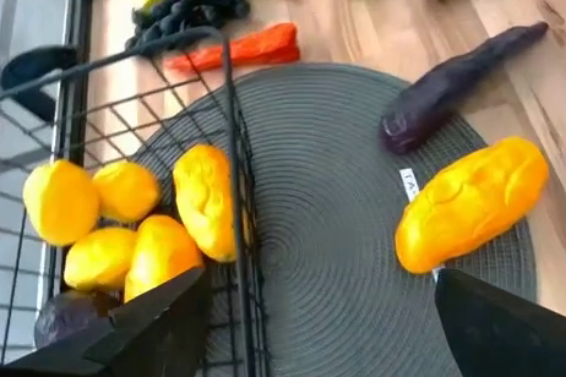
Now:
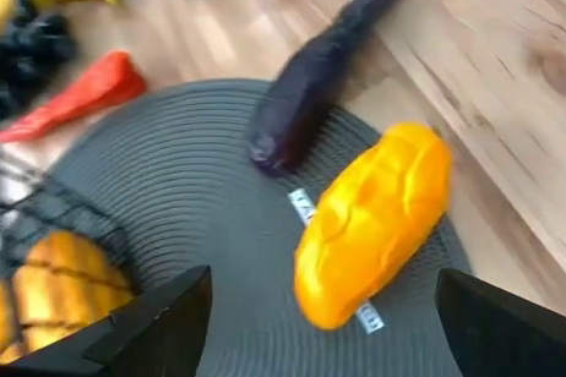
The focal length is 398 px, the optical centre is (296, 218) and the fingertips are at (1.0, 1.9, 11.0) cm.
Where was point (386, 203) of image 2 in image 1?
[492, 188]
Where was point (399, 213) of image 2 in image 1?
[501, 198]
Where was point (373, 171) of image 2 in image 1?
[487, 163]
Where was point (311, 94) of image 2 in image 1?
[444, 98]
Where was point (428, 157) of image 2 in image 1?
[532, 165]
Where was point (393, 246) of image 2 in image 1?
[488, 221]
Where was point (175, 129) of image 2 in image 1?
[317, 95]
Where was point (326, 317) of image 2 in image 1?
[416, 263]
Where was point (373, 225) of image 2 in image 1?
[477, 201]
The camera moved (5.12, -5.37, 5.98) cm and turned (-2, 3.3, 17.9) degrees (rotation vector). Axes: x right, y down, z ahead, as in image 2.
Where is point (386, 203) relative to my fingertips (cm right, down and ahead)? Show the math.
Match in image 1: (492, 188)
Lens distortion: small
Corrected for the turn = (492, 188) rotated by (2, -3.3, -17.9) degrees = (445, 121)
Shift in y = 121 - 203 = -82 px
Pixels from centre = 121 - 218 = -97 px
Depth = (focal length * move down - pixels from centre * move ahead) / shift = (398 * (-5.37) - (-97) * 5.98) / (-82) = (-2137.26 - (-580.06)) / (-82) = -1557.2 / (-82) = 19.0 cm
Right of the camera = (x - centre x) * depth / focal length = (386 - 296) * 19.0 / 398 = 4.3 cm
Down from the camera = (y - centre y) * depth / focal length = (203 - 218) * 19.0 / 398 = -0.7 cm
Offset = (right, down, depth) - fingertips = (4.3, -0.7, 19.0) - (1.0, 1.9, 11.0) = (3.3, -2.6, 8.0) cm
Between the fingers? no
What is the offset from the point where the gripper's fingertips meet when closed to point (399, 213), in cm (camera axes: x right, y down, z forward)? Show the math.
Match in image 1: (501, 198)
Lens distortion: small
Corrected for the turn = (501, 198) rotated by (2, -3.3, -17.9) degrees = (456, 128)
Shift in y = 128 - 213 = -85 px
Pixels from centre = 128 - 218 = -90 px
Depth = (focal length * move down - pixels from centre * move ahead) / shift = (398 * (-5.37) - (-90) * 5.98) / (-85) = (-2137.26 - (-538.2)) / (-85) = -1599.06 / (-85) = 18.8 cm
Right of the camera = (x - centre x) * depth / focal length = (399 - 296) * 18.8 / 398 = 4.9 cm
Down from the camera = (y - centre y) * depth / focal length = (213 - 218) * 18.8 / 398 = -0.2 cm
Offset = (right, down, depth) - fingertips = (4.9, -0.2, 18.8) - (1.0, 1.9, 11.0) = (3.9, -2.1, 7.8) cm
Between the fingers? no
